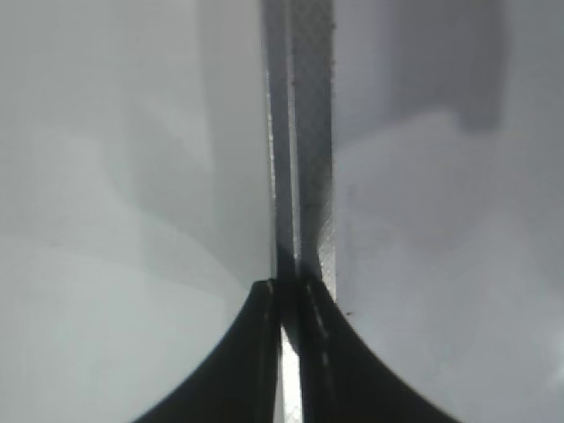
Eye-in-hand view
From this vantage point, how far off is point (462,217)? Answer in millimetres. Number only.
127

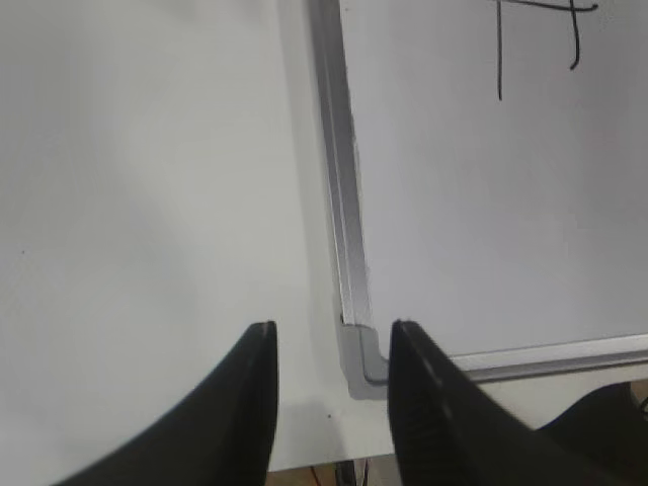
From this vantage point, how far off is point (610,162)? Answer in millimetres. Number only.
296

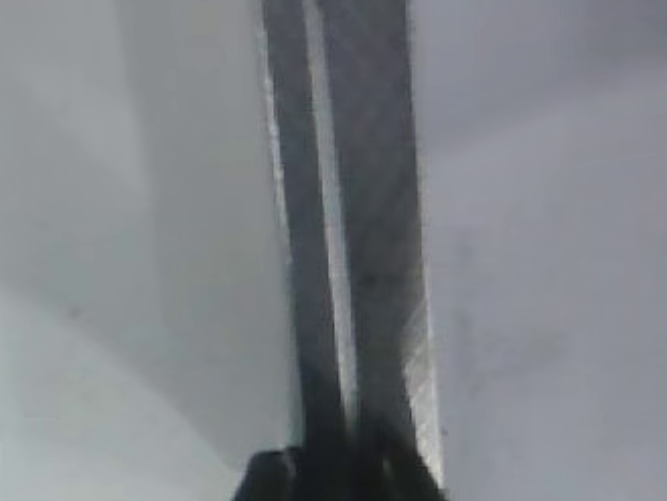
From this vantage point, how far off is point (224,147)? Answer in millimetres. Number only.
115

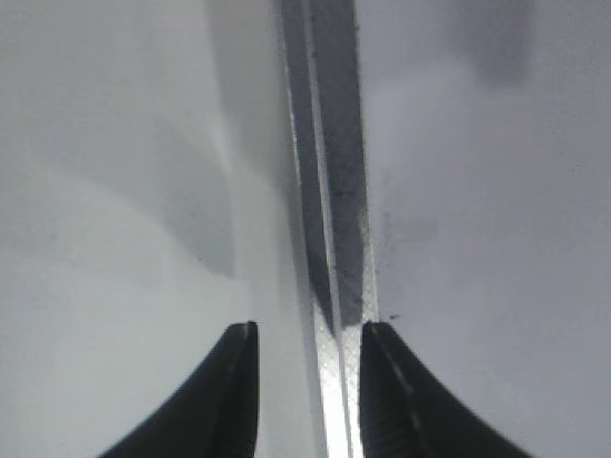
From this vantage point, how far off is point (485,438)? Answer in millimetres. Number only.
77

